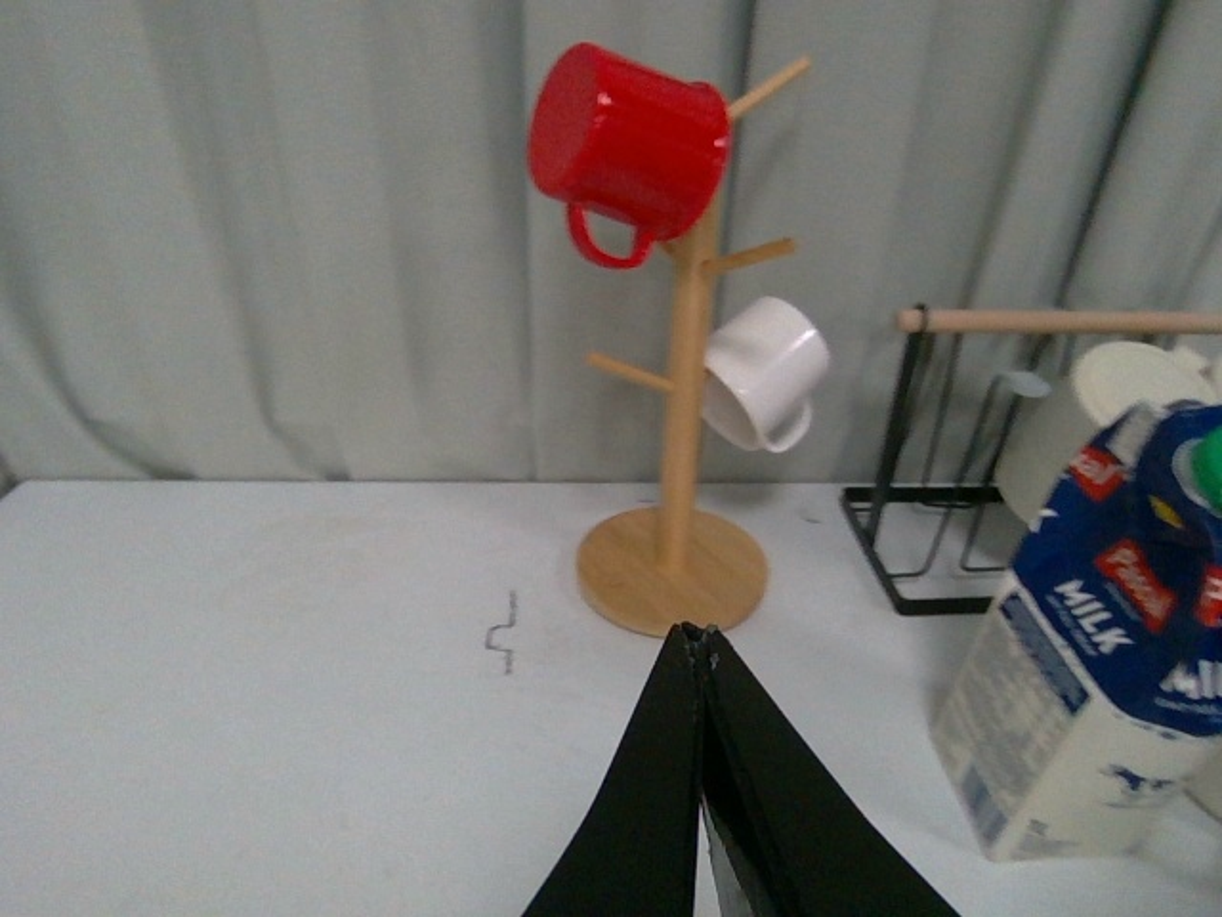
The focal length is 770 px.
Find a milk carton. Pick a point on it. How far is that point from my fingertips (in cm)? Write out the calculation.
Where the fingertips would meet: at (677, 630), depth ≈ 10.2 cm
Milk carton: at (1098, 650), depth ≈ 29.2 cm
Forward = object depth − fingertip depth = 29.2 − 10.2 = 19.0 cm
Right of the fingertips ≈ 18.0 cm
Down from the fingertips ≈ 4.8 cm
Straight-line distance = √(forward² + right² + down²) = √(19.0² + 18.0² + 4.8²) = 26.6 cm
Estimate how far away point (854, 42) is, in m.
0.404
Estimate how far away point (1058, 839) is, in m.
0.329
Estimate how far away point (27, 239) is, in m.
0.462
